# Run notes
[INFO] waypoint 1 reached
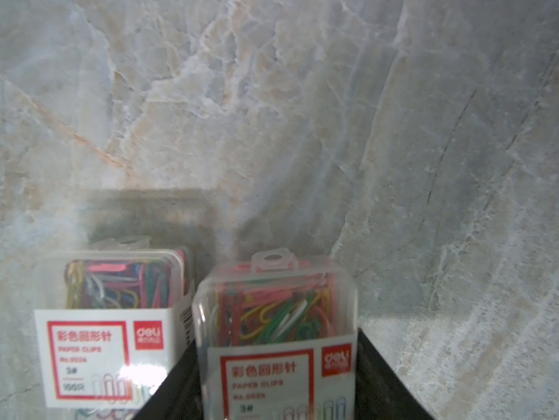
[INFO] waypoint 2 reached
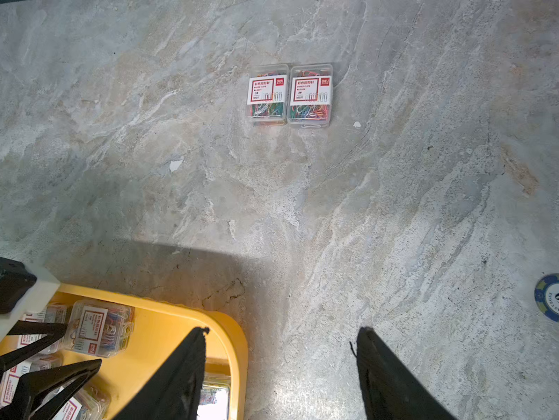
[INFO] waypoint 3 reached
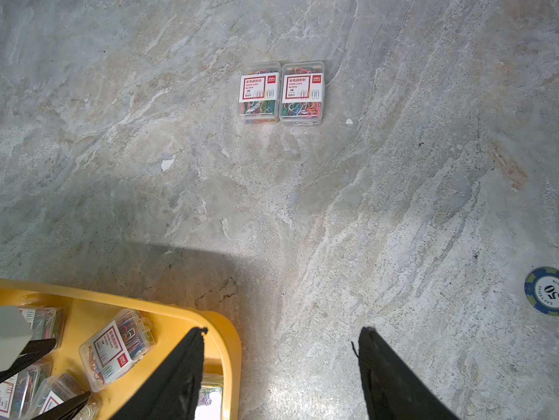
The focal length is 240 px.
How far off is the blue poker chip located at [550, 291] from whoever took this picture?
22.8 cm

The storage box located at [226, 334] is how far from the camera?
21.6 cm

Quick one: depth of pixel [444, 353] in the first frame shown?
11.1 cm

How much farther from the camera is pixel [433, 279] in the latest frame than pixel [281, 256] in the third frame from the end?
14.4 cm

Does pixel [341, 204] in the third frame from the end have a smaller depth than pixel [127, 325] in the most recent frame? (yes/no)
yes

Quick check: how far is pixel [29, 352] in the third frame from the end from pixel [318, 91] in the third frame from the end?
17.2 cm

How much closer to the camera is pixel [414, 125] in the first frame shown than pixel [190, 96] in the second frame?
24.5 cm

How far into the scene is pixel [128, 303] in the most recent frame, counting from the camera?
22.0 cm

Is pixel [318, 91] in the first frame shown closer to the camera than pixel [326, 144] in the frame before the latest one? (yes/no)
yes

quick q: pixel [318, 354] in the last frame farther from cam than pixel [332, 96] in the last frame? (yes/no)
no

